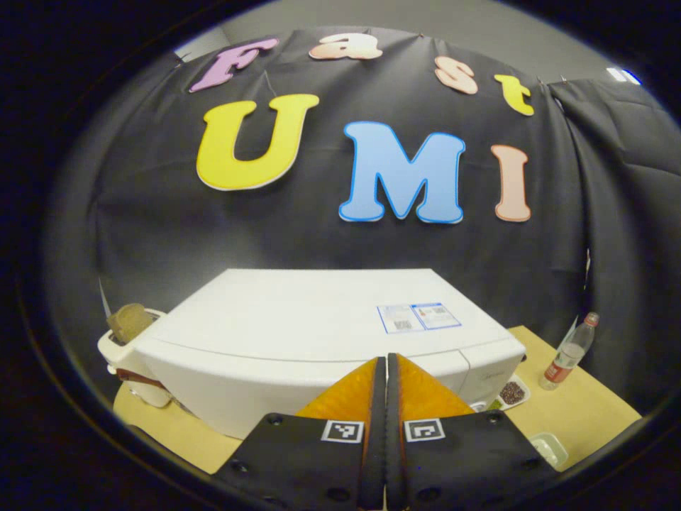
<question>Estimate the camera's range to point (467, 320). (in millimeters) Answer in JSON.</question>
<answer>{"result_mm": 230}</answer>
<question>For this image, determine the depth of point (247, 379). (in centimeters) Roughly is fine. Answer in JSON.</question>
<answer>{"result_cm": 16}</answer>
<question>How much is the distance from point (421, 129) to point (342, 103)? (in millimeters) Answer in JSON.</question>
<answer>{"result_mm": 247}</answer>
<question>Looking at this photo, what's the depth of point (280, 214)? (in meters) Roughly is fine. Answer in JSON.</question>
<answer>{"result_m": 0.56}</answer>
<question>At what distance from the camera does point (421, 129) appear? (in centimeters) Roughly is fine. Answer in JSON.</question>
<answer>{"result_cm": 54}</answer>
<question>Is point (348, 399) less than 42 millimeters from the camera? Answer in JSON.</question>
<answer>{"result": false}</answer>
